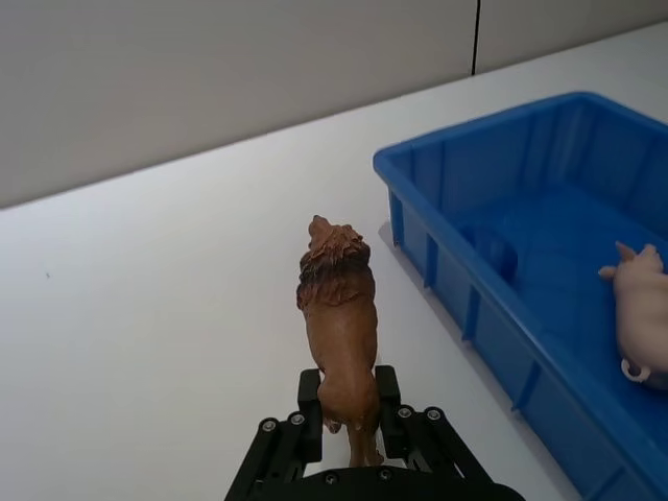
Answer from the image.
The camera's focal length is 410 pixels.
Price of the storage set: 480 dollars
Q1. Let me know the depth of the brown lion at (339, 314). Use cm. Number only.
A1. 16.2

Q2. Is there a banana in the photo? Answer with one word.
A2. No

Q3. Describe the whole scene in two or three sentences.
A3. A black gripper holds a brown toy lion above a white surface. To the right is a blue plastic bin with a pink toy pig inside. A plain pale wall runs along the back.

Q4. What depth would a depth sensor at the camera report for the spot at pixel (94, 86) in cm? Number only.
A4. 39.0

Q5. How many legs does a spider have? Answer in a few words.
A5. Eight legs

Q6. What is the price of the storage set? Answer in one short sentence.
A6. The storage set costs 480 dollars.

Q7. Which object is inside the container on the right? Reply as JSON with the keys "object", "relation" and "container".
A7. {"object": "toy pig", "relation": "in", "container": "blue bin"}

